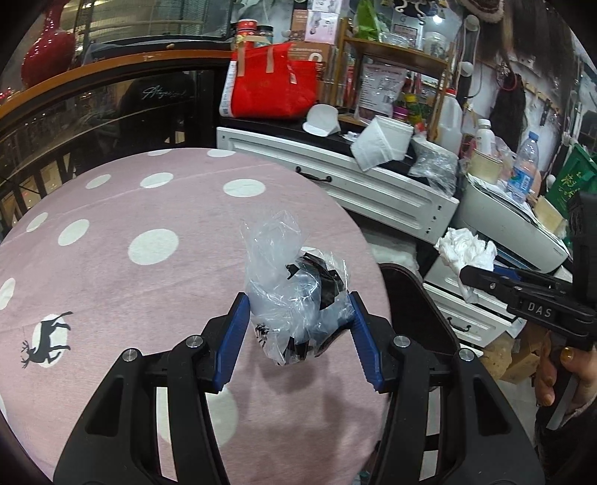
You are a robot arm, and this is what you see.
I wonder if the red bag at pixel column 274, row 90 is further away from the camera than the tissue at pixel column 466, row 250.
yes
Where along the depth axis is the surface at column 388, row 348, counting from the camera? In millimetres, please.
73 millimetres
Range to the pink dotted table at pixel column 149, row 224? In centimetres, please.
27.3 centimetres
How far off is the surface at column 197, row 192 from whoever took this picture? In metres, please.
0.350 metres
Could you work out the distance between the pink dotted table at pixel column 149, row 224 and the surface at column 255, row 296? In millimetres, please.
255 millimetres
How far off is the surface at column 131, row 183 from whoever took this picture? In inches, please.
14.1 inches
